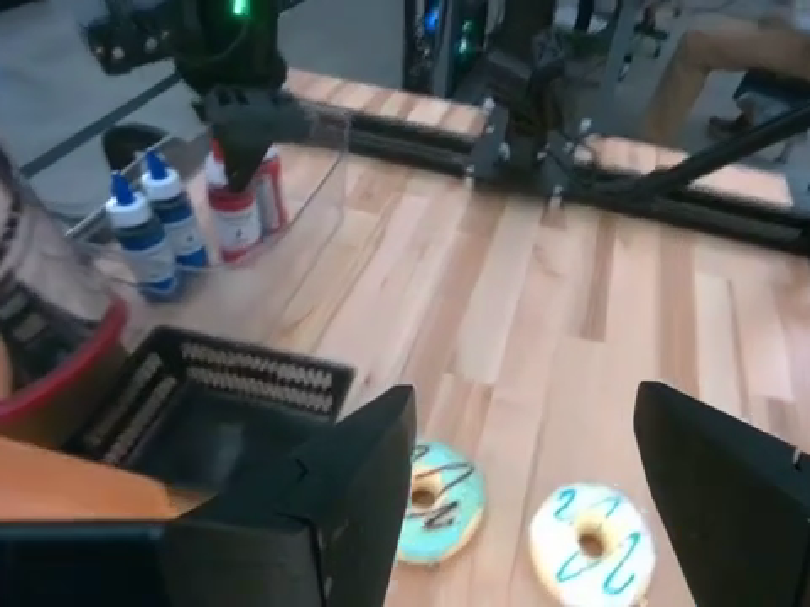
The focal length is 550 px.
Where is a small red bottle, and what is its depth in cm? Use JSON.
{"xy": [233, 204], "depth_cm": 43.9}
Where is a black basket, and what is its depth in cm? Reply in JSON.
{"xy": [215, 403], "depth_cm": 42.3}
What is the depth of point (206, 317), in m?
0.482
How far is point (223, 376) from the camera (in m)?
0.419
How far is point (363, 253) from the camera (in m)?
0.564
